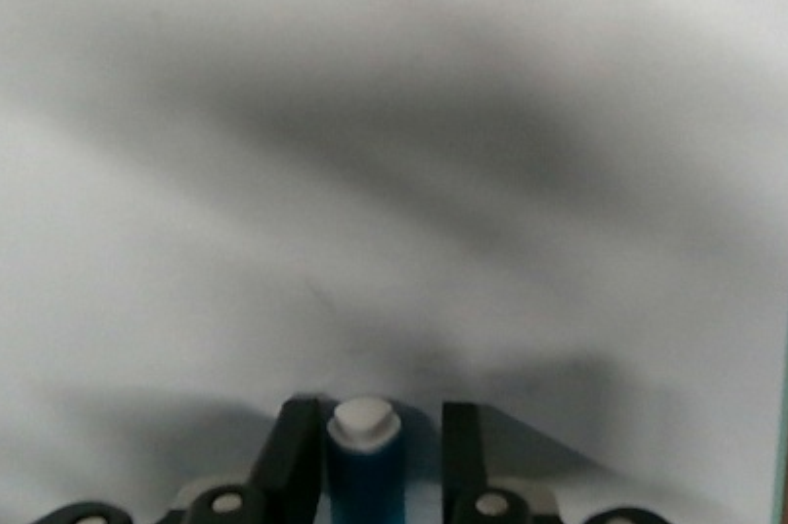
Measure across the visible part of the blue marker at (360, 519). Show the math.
Actual size ≈ 1.5 cm
Endpoints: (331, 520), (406, 519)
Size in pixels = sqrt((406 - 331)^2 + (520 - 519)^2) = 75 px
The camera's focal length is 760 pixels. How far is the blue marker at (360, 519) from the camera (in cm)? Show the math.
Distance from the camera = focal length * actual size / size in pixels = 760 * 1.5 / 75 = 15.2 cm
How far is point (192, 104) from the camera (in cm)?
14.8
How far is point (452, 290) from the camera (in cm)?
15.5
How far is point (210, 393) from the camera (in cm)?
16.1
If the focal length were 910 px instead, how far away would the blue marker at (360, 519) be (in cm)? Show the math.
Distance from the camera = focal length * actual size / size in pixels = 910 * 1.5 / 75 = 18.2 cm
